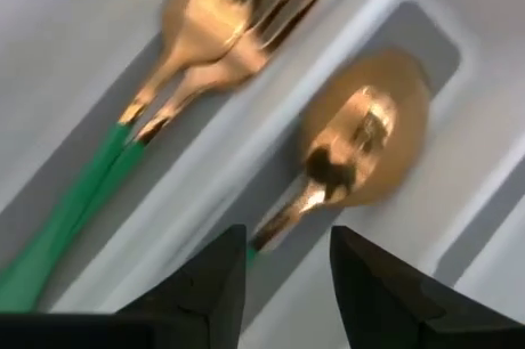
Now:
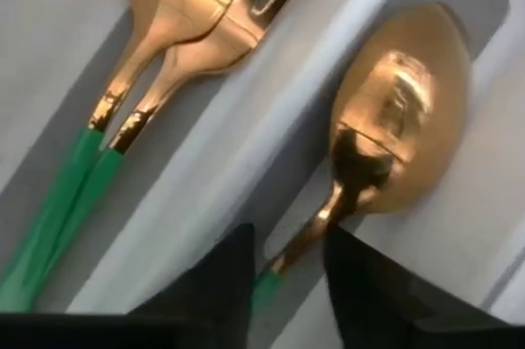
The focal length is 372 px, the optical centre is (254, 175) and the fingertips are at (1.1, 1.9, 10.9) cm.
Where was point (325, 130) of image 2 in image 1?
[304, 145]
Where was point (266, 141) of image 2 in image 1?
[260, 147]
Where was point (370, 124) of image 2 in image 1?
[342, 143]
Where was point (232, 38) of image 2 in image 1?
[238, 64]
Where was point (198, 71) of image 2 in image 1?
[209, 88]
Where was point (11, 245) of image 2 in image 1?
[34, 225]
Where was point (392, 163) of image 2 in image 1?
[357, 175]
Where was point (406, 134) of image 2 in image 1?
[373, 152]
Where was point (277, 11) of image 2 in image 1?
[277, 46]
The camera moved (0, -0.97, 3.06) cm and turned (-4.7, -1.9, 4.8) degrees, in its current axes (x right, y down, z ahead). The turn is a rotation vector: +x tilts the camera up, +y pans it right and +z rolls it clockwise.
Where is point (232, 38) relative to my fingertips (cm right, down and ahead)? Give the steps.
Match in image 1: (238, 64)
Lens distortion: small
With the camera's turn undone = (238, 64) rotated by (4.7, 1.9, -4.8) degrees = (239, 31)
Parallax in x = 239 − 232 = 7 px, too small to triangulate
Depth by eye ≈ 9.2 cm
Right of the camera = (x − centre x) × depth ÷ focal length = (232 − 254) × 9.2 ÷ 372 = -0.5 cm
Down from the camera = (y − centre y) × depth ÷ focal length = (38 − 175) × 9.2 ÷ 372 = -3.4 cm
Offset = (right, down, depth) − fingertips = (-0.5, -3.4, 9.2) − (1.1, 1.9, 10.9) = (-1.6, -5.3, -1.7) cm
Between the fingers? no
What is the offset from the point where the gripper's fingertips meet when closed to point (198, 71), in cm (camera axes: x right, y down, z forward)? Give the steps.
Match in image 1: (209, 88)
Lens distortion: small, but the shift is too small to rely on once the turn is undone
Depth by eye ≈ 9.2 cm
Right of the camera = (x − centre x) × depth ÷ focal length = (198 − 254) × 9.2 ÷ 372 = -1.4 cm
Down from the camera = (y − centre y) × depth ÷ focal length = (71 − 175) × 9.2 ÷ 372 = -2.6 cm
Offset = (right, down, depth) − fingertips = (-1.4, -2.6, 9.2) − (1.1, 1.9, 10.9) = (-2.5, -4.5, -1.7) cm
Between the fingers? no
